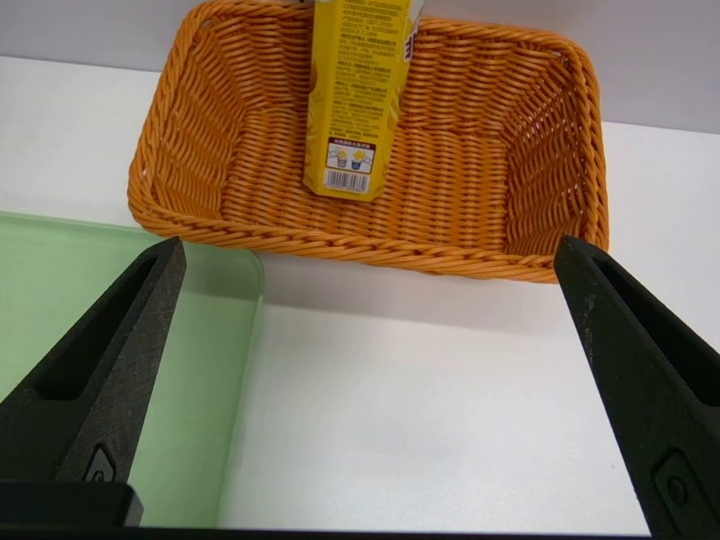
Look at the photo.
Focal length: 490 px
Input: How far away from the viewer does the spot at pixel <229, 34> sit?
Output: 37.2 centimetres
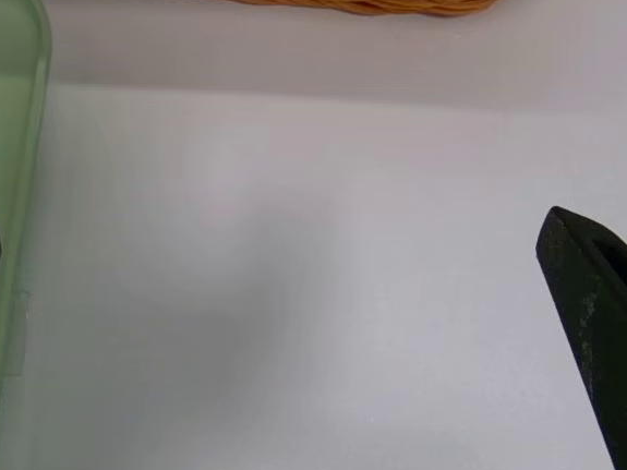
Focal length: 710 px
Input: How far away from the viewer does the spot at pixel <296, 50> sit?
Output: 29.3 centimetres
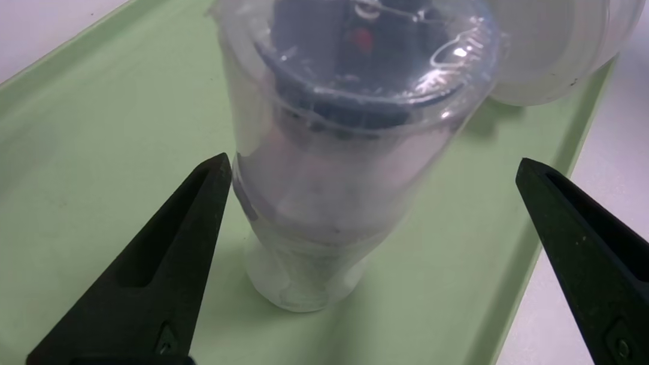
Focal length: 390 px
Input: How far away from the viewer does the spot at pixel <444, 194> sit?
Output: 21.3 centimetres
